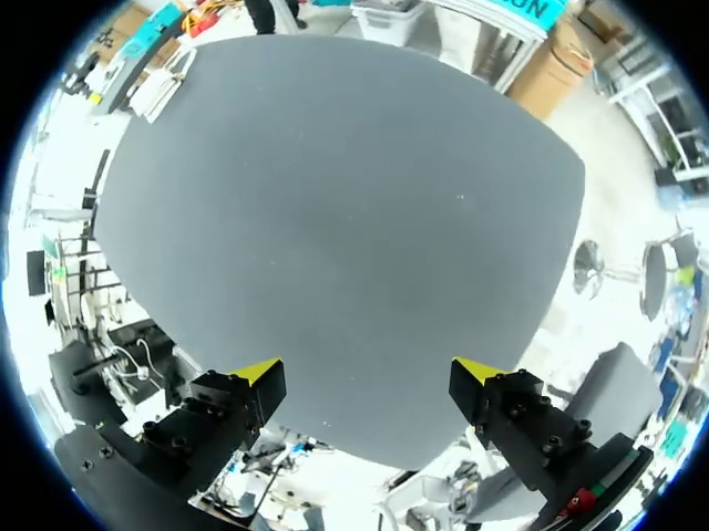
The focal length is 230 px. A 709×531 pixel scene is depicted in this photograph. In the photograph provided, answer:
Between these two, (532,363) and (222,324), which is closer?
(222,324)

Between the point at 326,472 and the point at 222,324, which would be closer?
the point at 222,324

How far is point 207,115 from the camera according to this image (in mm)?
298

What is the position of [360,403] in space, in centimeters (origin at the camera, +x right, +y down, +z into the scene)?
(-1.0, 19.6, 32.1)

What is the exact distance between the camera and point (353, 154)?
29.1 cm

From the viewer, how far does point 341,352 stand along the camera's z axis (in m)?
0.315

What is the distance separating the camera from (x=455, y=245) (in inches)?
11.53

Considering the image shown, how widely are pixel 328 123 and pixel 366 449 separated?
534 millimetres

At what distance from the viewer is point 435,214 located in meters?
0.291

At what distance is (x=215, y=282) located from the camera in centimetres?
32.1

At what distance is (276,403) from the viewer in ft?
0.321

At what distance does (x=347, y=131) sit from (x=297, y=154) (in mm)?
79

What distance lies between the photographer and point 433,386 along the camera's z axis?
31.1 centimetres

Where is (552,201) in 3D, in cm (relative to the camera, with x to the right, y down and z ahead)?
(29.5, -11.7, 27.5)

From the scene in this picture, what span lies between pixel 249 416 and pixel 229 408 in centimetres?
1.4

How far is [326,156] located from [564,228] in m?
0.389
